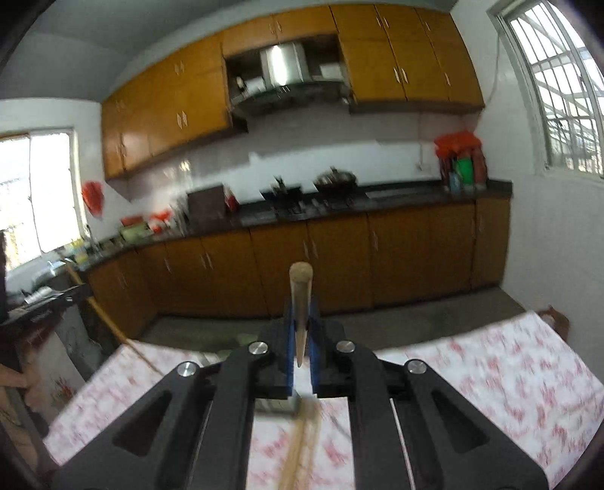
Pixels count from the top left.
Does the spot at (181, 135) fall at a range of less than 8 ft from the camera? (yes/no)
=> Yes.
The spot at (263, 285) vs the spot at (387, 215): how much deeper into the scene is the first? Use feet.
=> Approx. 0.8 ft.
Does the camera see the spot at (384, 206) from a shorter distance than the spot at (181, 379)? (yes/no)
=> No.
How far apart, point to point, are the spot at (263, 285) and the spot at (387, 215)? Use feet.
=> Approx. 3.2 ft.
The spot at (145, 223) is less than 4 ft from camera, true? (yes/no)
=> No.
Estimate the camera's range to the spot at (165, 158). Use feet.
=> Approx. 6.1 ft.
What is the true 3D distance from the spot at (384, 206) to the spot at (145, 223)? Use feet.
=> Approx. 7.6 ft.
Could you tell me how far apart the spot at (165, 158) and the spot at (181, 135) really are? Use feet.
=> Approx. 1.6 ft.
